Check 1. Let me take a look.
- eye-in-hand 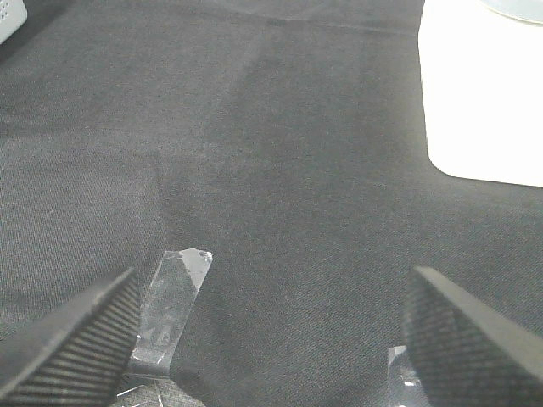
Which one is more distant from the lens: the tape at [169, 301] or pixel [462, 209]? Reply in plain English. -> Of the tape at [169, 301] and pixel [462, 209], the more remote from the camera is pixel [462, 209].
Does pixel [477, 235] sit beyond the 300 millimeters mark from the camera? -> yes
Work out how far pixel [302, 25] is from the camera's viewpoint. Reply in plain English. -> Pixel [302, 25] has a depth from the camera of 603 millimeters.
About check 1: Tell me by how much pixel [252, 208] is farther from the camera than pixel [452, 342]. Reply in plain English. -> Subtracting the depth of pixel [452, 342] from that of pixel [252, 208] gives 317 millimeters.
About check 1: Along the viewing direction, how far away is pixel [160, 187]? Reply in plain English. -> The estimated depth of pixel [160, 187] from the camera is 427 millimeters.
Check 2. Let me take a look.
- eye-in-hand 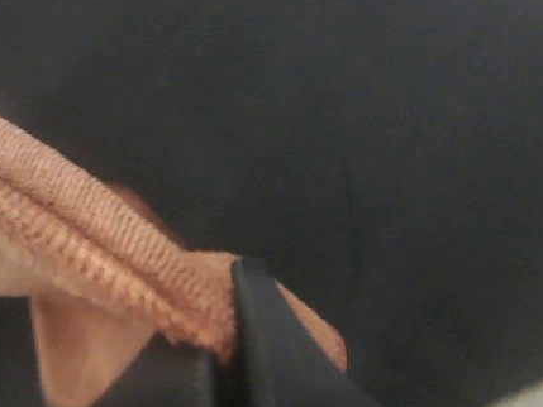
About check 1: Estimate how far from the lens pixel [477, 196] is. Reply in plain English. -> Pixel [477, 196] has a depth from the camera of 417 millimeters.
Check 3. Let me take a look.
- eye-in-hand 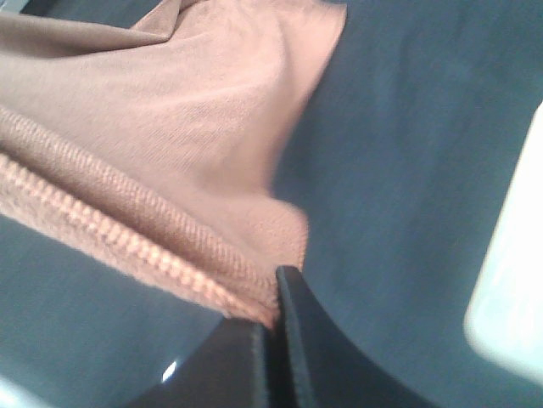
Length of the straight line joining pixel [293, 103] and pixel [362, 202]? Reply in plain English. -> The estimated distance from pixel [362, 202] to pixel [293, 103] is 135 millimeters.
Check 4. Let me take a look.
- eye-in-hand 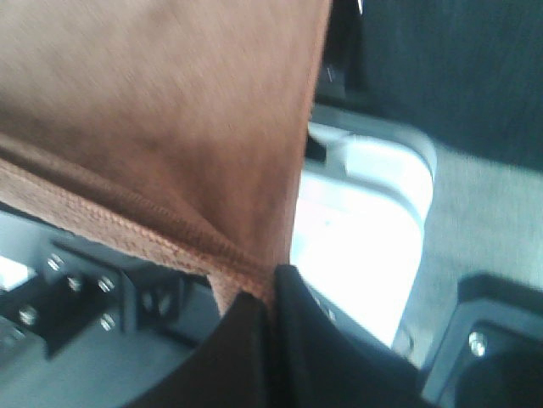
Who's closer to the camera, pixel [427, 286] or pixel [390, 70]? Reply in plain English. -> Of pixel [427, 286] and pixel [390, 70], the camera is closer to pixel [390, 70].
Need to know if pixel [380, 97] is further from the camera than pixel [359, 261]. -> no
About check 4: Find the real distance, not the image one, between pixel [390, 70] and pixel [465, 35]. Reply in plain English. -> Straight-line distance, pixel [390, 70] to pixel [465, 35]: 36 millimeters.
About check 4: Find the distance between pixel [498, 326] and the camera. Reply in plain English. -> From the look of it, pixel [498, 326] is 214 millimeters from the camera.
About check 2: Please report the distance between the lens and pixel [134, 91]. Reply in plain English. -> The distance from the camera to pixel [134, 91] is 533 millimeters.
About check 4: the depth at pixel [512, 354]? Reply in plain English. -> The distance from the camera to pixel [512, 354] is 212 millimeters.
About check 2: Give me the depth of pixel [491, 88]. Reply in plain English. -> The distance between the lens and pixel [491, 88] is 612 millimeters.
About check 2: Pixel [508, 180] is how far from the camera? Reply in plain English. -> The camera is separated from pixel [508, 180] by 574 millimeters.
